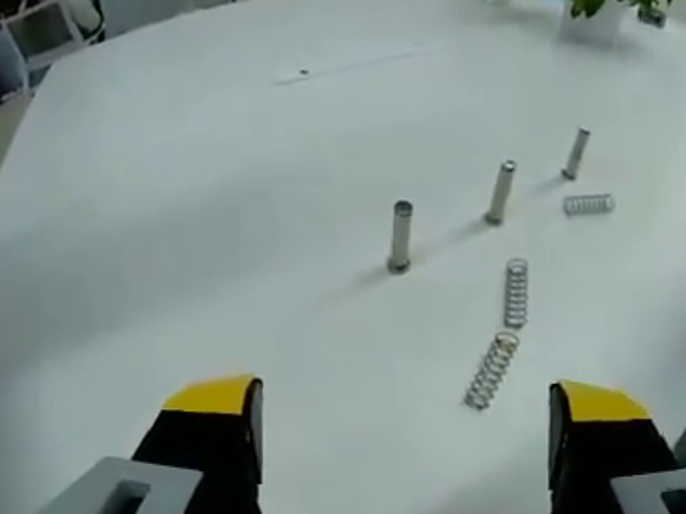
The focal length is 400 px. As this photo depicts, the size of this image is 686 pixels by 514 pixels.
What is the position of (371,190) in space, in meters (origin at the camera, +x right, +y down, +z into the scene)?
(0.025, -0.057, 0.340)

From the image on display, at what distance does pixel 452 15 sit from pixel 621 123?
491 millimetres

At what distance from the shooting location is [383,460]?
196 mm

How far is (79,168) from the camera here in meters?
0.396

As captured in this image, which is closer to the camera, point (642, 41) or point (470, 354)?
point (470, 354)

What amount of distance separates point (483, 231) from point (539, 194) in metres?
0.081

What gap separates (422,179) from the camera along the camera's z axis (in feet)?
1.135

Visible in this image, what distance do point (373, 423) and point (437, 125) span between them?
12.65 inches

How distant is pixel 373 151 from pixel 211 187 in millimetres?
162

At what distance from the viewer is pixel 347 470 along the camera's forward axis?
19.4 cm

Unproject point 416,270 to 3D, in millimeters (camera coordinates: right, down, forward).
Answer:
(52, 10, 280)

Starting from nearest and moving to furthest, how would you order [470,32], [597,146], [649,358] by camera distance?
1. [649,358]
2. [597,146]
3. [470,32]

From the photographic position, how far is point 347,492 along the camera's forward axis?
7.31 inches

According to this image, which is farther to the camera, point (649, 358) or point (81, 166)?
point (81, 166)

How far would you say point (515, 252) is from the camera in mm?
284

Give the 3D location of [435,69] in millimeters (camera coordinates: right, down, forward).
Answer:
(127, -269, 511)

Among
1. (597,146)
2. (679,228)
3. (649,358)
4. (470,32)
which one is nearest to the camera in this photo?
(649,358)

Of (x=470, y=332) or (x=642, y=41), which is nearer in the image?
(x=470, y=332)

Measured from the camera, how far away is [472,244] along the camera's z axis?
11.50 inches

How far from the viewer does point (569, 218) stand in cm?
30.4

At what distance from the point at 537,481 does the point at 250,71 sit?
590 mm

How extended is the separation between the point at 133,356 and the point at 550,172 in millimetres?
400

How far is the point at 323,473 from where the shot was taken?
194 mm
